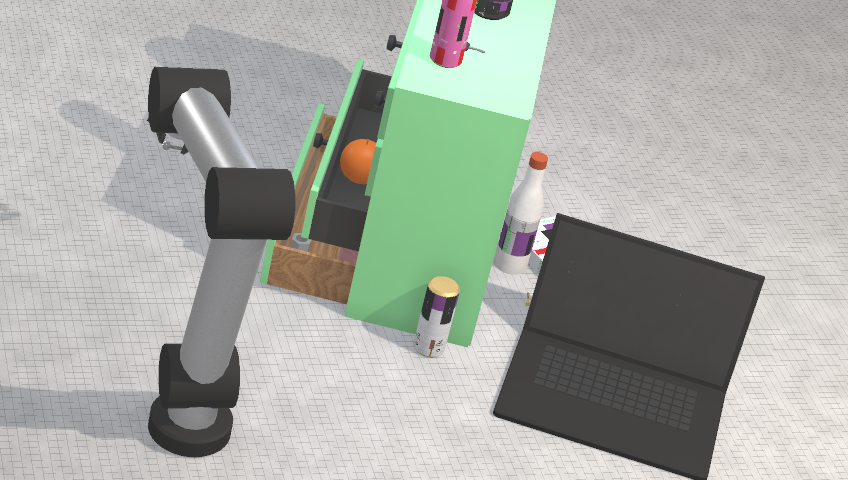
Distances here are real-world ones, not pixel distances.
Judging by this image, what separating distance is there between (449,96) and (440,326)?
1.307 feet

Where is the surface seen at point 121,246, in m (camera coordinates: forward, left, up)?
(3.630, 0.509, -0.011)

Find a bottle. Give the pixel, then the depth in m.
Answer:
[522, 219], 3.720 m

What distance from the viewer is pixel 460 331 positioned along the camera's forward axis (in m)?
3.58

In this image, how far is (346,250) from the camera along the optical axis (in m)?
3.63

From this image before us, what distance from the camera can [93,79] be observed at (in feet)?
13.23

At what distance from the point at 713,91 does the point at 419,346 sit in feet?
3.95

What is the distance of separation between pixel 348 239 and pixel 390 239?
0.08 meters

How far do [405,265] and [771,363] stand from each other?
0.69 metres

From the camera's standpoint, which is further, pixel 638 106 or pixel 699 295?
pixel 638 106

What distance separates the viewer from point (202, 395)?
10.448 ft

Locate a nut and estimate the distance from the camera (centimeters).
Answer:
[300,242], 368.6 centimeters

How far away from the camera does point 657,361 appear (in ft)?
11.86

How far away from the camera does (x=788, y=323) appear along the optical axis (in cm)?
383.3

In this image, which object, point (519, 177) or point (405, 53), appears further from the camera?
point (519, 177)

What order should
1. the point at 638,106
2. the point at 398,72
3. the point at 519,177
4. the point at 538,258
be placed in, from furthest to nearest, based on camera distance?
the point at 638,106, the point at 519,177, the point at 538,258, the point at 398,72

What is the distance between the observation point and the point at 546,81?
4359 millimetres

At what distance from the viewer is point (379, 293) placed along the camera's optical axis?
3.56 meters

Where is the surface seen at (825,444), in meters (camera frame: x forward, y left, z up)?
(3.570, -0.665, -0.339)
